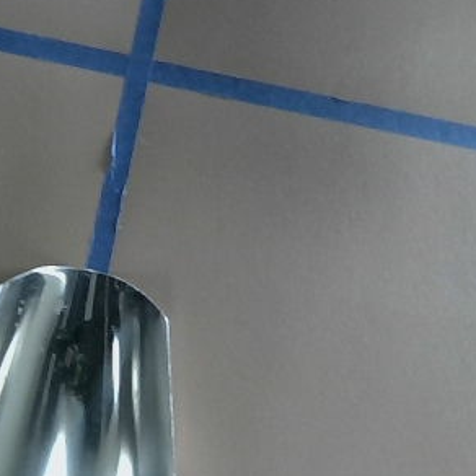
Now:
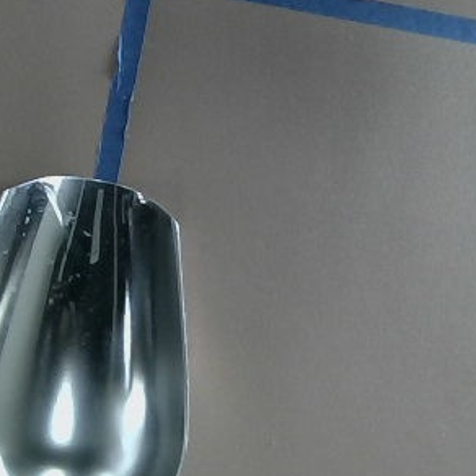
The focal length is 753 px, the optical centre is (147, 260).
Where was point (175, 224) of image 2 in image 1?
[164, 315]
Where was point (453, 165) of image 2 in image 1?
[432, 260]
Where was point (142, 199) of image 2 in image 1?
[133, 290]
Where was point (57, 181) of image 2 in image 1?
[51, 272]
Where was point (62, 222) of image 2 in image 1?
[55, 312]
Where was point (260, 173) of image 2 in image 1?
[246, 265]
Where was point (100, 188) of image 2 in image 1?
[92, 279]
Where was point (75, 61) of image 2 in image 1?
[70, 154]
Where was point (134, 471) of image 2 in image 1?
out of view
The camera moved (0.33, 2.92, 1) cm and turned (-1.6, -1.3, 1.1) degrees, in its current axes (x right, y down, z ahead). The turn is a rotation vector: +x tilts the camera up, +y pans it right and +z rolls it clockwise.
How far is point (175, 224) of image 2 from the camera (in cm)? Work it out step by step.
Match in image 1: (164, 315)
Lens distortion: small
Without the rotation = (164, 315) rotated by (1.6, 1.3, -1.1) degrees = (182, 293)
Parallax in y = 293 − 224 = 69 px
Pixels from centre = 293 − 260 = 33 px
Depth = (focal length × move down − pixels from centre × move ahead) ÷ parallax = (753 × 2.92 − 33 × 1) ÷ 69 = (2198.76 − 33) ÷ 69 = 2165.76 ÷ 69 = 31.4 cm
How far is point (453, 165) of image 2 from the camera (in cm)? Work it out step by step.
Match in image 1: (432, 260)
Lens distortion: small
Without the rotation = (432, 260) rotated by (1.6, 1.3, -1.1) degrees = (452, 233)
Parallax in y = 233 − 165 = 68 px
Pixels from centre = 233 − 260 = -27 px
Depth = (focal length × move down − pixels from centre × move ahead) ÷ parallax = (753 × 2.92 − (-27) × 1) ÷ 68 = (2198.76 − (-27)) ÷ 68 = 2225.76 ÷ 68 = 32.7 cm
